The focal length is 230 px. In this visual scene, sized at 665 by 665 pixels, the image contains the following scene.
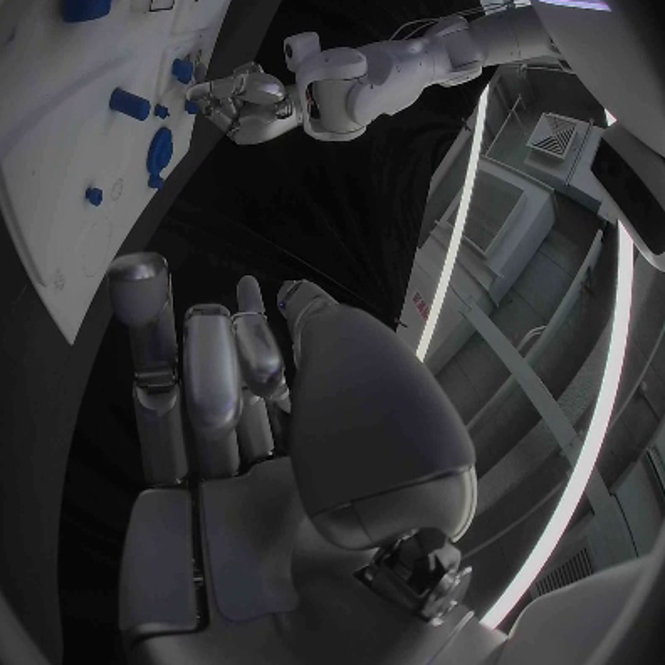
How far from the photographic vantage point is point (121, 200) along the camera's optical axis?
0.151 metres

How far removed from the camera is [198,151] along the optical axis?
375 millimetres

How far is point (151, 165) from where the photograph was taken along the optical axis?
178mm

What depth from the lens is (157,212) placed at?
284 mm

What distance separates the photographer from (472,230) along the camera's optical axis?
2.226 metres

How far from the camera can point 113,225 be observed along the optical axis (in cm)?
15.2

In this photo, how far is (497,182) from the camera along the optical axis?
6.559 feet

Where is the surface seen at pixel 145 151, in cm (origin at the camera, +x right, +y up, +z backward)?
(-19.7, 15.5, -15.9)

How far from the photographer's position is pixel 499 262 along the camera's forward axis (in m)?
2.003

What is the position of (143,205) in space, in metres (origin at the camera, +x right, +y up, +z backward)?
(-0.244, 0.132, -0.213)

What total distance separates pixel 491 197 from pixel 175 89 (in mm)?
2927

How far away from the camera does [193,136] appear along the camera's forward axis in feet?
0.984

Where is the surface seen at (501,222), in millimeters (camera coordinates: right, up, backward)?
(1845, 920, -1979)
